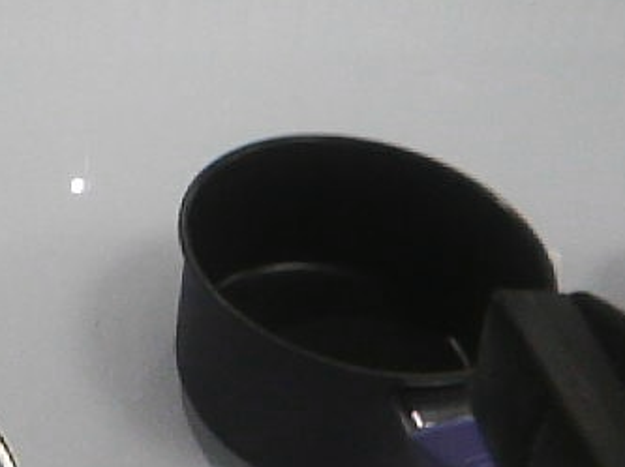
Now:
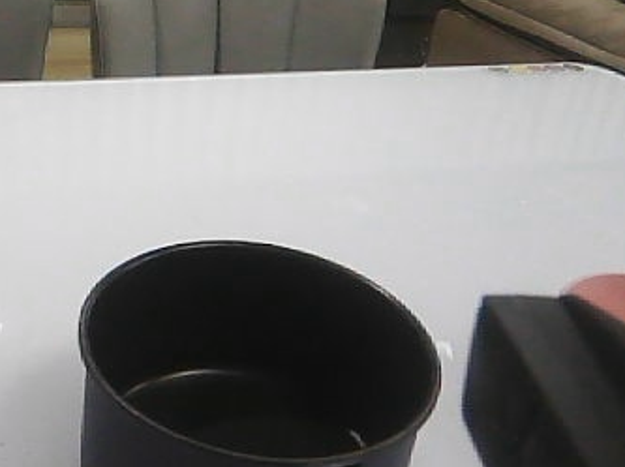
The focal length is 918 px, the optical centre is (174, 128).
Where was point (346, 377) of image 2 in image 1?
[449, 285]
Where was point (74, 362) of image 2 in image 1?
[173, 248]
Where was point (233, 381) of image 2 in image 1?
[330, 277]
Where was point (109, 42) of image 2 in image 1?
out of view
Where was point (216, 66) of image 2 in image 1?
out of view
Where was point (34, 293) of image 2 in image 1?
[132, 172]
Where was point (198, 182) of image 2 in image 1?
[302, 63]
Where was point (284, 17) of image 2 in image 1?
out of view
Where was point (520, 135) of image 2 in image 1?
out of view
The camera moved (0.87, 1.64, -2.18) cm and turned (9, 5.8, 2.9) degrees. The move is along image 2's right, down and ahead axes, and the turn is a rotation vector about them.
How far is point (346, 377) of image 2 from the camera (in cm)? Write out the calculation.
Match in image 1: (449, 285)
Lens distortion: small
Without the rotation = (449, 285) rotated by (-9, -5.8, -2.9) degrees = (370, 420)
Shift in y = 420 - 377 = 43 px
Pixels from centre = 420 - 128 = 292 px
Depth = (focal length × move down - pixels from centre × move ahead) / shift = (918 × 1.64 - 292 × (-2.18)) / 43 = (1505.52 - (-636.56)) / 43 = 2142.08 / 43 = 49.8 cm
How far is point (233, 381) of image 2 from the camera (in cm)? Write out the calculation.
Match in image 1: (330, 277)
Lens distortion: small
Without the rotation = (330, 277) rotated by (-9, -5.8, -2.9) degrees = (251, 421)
Shift in y = 421 - 381 = 40 px
Pixels from centre = 421 - 128 = 293 px
Depth = (focal length × move down - pixels from centre × move ahead) / shift = (918 × 1.64 - 293 × (-2.18)) / 40 = (1505.52 - (-638.74)) / 40 = 2144.26 / 40 = 53.6 cm
